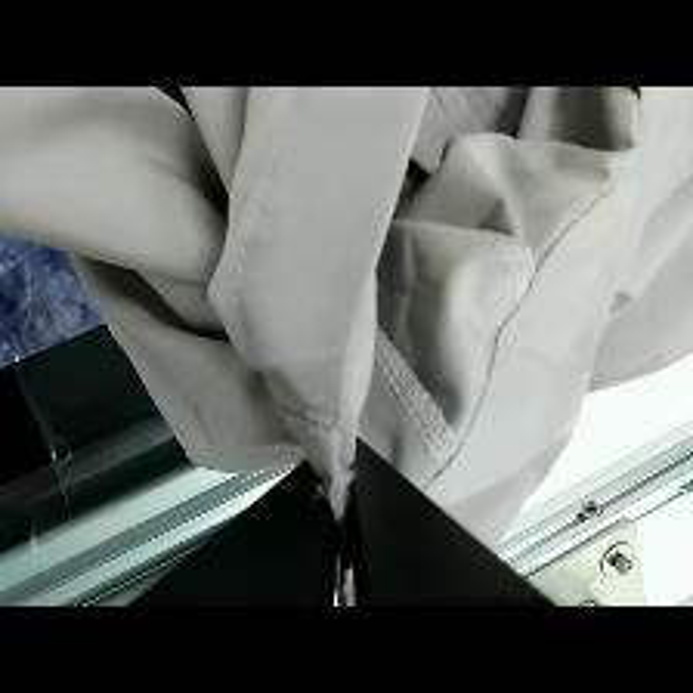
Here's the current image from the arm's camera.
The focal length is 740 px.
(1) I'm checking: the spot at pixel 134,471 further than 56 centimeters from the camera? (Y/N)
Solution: N
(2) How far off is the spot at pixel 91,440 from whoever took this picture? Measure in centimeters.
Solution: 27.1 centimeters
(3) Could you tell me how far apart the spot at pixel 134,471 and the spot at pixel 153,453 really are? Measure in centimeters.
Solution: 1.0 centimeters
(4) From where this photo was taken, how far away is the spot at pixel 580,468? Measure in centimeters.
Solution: 35.3 centimeters
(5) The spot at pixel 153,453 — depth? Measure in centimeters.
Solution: 28.0 centimeters
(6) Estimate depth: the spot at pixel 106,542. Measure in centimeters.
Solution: 28.6 centimeters
